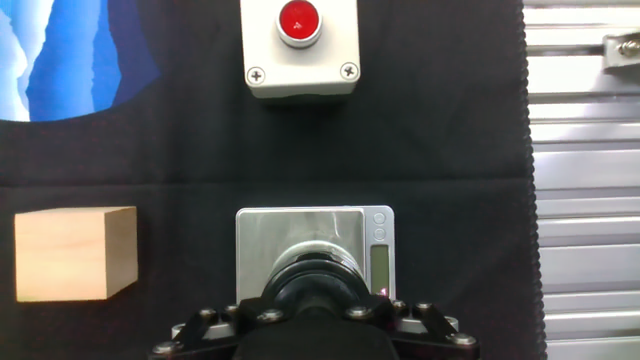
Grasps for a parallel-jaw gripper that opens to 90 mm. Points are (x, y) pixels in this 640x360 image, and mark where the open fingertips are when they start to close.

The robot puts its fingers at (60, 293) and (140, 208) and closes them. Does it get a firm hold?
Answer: No

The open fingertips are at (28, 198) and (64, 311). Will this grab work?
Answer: Yes

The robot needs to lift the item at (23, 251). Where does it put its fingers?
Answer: [[73, 304], [86, 197]]

